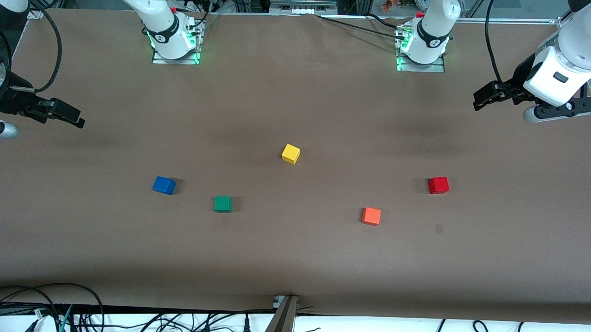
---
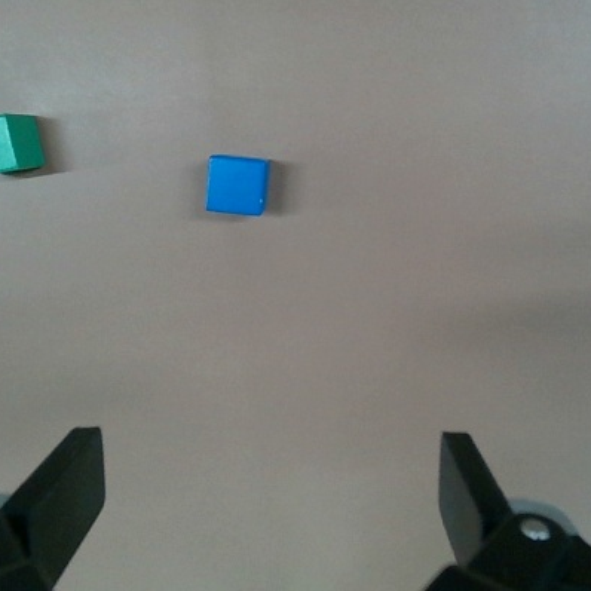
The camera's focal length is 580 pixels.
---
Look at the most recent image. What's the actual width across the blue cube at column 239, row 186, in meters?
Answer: 0.054 meters
